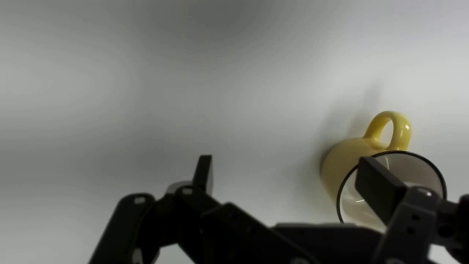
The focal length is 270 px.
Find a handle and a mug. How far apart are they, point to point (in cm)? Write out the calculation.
Handle: at (388, 116), depth ≈ 26.8 cm
Mug: at (352, 149), depth ≈ 28.4 cm
Difference in the image plane ≈ 4.4 cm
Depth difference = 28.4 - 26.8 = 1.6 cm
Straight-line distance = √(difference in the image plane² + depth difference²) = √(4.4² + 1.6²) = 4.7 cm
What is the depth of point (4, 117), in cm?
34.1
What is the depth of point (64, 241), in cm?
37.2
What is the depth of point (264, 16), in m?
0.302
